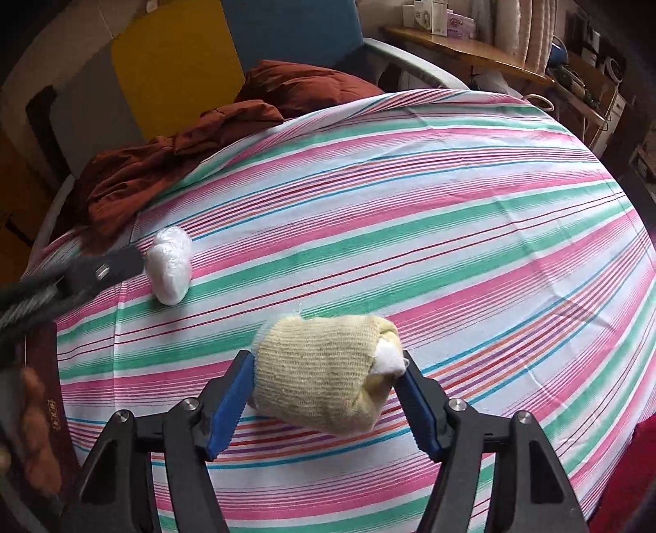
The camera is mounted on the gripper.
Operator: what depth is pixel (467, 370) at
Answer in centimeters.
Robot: About 13.0 cm
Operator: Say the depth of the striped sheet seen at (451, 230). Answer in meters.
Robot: About 0.172 m
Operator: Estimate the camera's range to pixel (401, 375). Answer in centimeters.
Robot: About 9.8 cm
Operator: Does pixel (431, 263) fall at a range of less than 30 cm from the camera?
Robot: Yep
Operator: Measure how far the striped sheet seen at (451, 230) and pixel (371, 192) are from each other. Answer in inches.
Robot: About 2.8 in
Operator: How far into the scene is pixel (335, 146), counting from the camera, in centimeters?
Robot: About 22.6 cm
